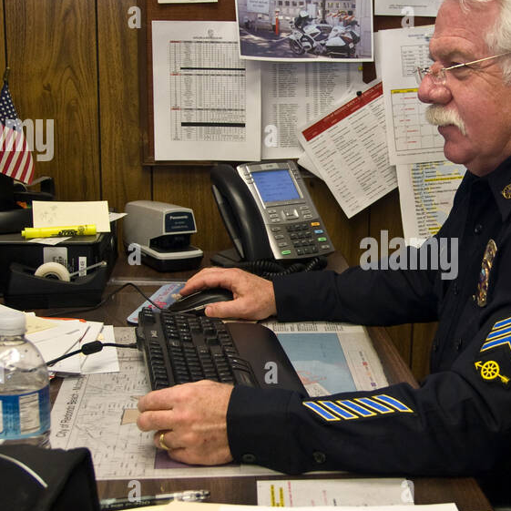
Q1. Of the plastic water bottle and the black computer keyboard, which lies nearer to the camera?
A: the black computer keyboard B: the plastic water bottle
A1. B

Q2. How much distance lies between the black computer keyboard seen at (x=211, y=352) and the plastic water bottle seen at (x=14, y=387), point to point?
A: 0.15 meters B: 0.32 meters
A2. B

